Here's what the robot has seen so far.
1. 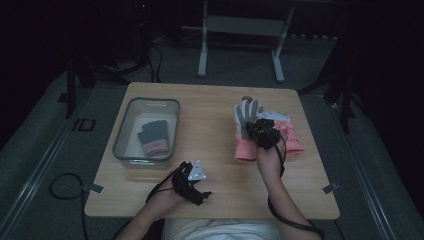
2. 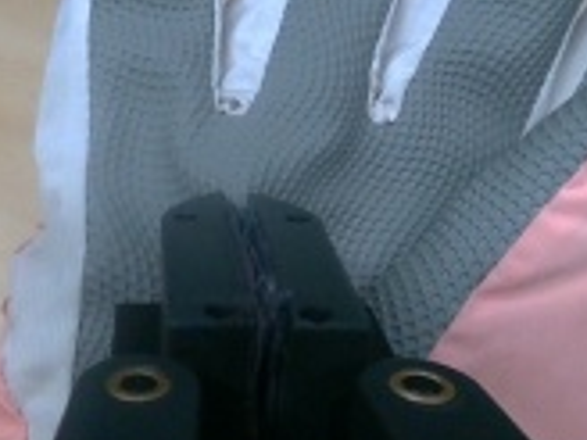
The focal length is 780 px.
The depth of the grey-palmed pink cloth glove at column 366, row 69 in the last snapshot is 14cm.
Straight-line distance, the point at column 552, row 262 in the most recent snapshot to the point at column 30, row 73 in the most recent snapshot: 29cm.
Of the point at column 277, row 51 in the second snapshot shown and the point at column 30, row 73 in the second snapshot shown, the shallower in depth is the point at column 277, row 51 in the second snapshot shown.
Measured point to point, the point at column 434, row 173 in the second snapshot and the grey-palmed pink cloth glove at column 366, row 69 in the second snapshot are 2cm apart.
